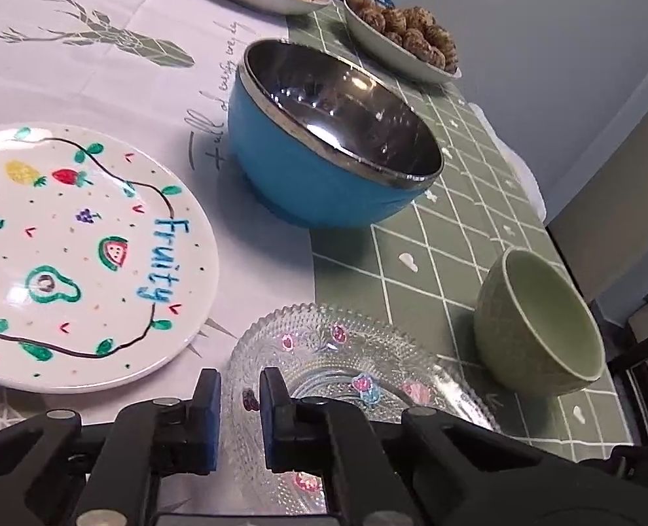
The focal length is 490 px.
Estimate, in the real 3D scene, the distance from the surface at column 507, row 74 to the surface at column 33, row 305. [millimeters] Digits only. 1259
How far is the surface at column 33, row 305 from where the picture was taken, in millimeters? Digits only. 158
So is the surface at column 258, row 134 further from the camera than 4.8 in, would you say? yes
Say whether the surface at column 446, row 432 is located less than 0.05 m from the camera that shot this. no
